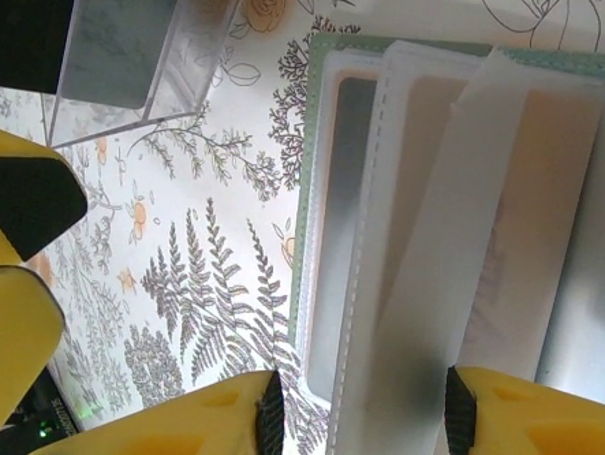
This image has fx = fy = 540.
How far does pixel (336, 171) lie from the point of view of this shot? 131 millimeters
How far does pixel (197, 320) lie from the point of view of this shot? 253 millimeters
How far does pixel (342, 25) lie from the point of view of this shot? 159 millimeters
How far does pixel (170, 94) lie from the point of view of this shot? 208 millimeters
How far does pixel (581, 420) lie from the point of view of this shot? 69 millimeters
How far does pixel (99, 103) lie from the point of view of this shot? 183 millimeters
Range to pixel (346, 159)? 128 millimeters
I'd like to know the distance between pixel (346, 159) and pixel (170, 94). 107 millimeters
